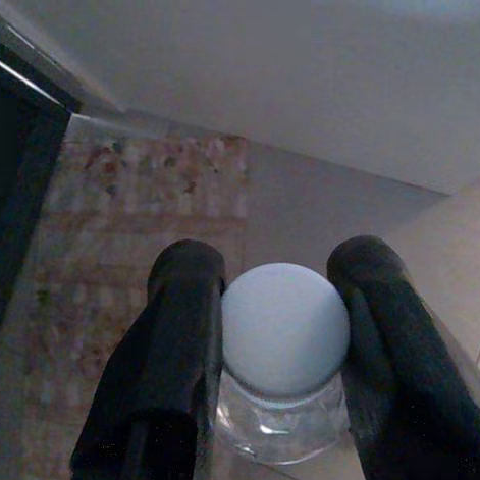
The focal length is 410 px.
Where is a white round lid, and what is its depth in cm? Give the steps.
Position in the image: (284, 315)
Edges: (283, 263), (288, 395)
Size in pixels = sqrt((288 - 283)^2 + (395 - 263)^2) = 132 px
Real size: about 2.6 cm
Depth = focal length * real size / size in pixels = 410 * 2.6 / 132 = 8.1 cm
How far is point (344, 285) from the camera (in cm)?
8.2
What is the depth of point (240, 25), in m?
0.342
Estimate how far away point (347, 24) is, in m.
0.293
